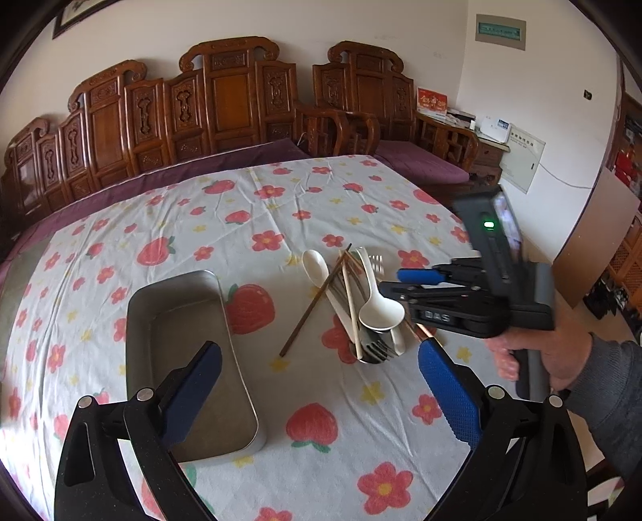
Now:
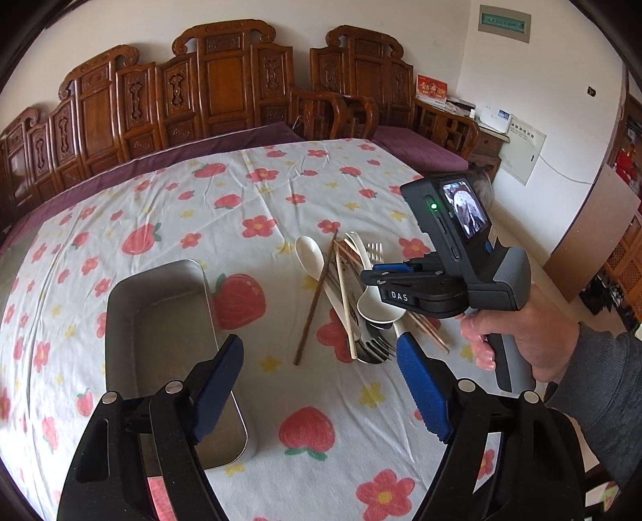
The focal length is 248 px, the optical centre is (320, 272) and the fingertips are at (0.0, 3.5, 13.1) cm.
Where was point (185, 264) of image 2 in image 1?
[201, 274]
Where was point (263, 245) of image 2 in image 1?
[272, 258]
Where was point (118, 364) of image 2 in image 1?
[137, 365]
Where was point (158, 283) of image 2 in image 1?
[175, 292]
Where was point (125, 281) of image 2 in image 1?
[143, 290]
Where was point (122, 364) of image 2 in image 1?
[140, 365]
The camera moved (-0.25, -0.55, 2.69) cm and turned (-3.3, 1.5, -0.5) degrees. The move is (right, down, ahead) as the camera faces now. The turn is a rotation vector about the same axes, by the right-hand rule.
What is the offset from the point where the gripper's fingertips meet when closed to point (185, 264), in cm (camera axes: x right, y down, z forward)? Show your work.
Same point in image 1: (201, 274)
Lens distortion: too large to triangulate
Estimated depth ≈ 24.1 cm
Right of the camera ≈ -14.7 cm
Down from the camera ≈ -0.9 cm
From the fingertips = (right, down, depth) - fingertips = (-14.7, -0.9, 24.1) - (0.0, 3.5, 13.1) = (-14.7, -4.4, 11.0) cm
Would the fingertips close on that exact spot? no
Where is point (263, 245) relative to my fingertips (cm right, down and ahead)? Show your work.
Same point in image 1: (272, 258)
Lens distortion: small
Without the rotation = (272, 258) rotated by (3.3, -1.5, 0.5) degrees = (265, 243)
Shift in x = 265 - 263 = 2 px, too small to triangulate
Estimated depth ≈ 34.1 cm
Right of the camera ≈ -8.0 cm
Down from the camera ≈ -3.9 cm
From the fingertips = (right, down, depth) - fingertips = (-8.0, -3.9, 34.1) - (0.0, 3.5, 13.1) = (-8.0, -7.4, 21.0) cm
Would the fingertips close on that exact spot? no
